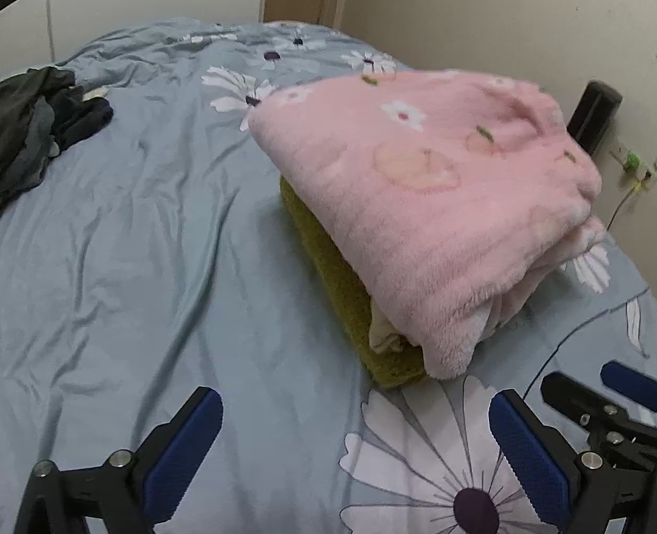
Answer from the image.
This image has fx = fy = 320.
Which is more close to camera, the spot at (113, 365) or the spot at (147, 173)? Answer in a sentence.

The spot at (113, 365) is nearer the lens.

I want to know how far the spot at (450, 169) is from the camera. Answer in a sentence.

The spot at (450, 169) sits about 15.9 centimeters away.

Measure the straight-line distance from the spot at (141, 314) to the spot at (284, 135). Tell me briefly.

19.4 centimeters or so.

